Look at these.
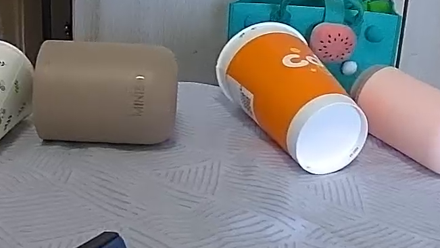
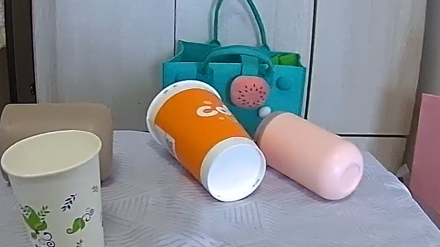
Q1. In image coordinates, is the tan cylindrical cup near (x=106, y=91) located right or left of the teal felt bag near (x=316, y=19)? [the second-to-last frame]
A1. Left

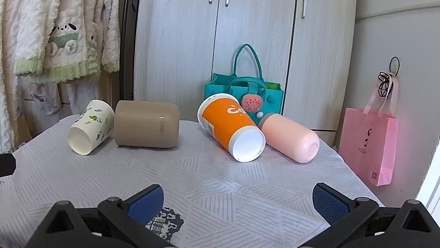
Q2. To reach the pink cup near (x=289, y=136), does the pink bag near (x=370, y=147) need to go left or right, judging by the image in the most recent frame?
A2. Left

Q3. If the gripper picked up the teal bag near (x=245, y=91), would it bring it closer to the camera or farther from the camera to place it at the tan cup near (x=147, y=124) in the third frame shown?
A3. Closer

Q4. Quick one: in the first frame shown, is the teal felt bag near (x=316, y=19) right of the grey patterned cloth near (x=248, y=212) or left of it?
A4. Right

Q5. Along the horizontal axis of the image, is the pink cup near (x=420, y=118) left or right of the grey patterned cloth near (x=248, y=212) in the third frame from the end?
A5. Right

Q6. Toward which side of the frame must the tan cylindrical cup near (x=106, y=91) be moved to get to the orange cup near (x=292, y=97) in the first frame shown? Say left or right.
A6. Right

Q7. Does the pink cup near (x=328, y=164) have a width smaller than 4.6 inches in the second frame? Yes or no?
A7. Yes

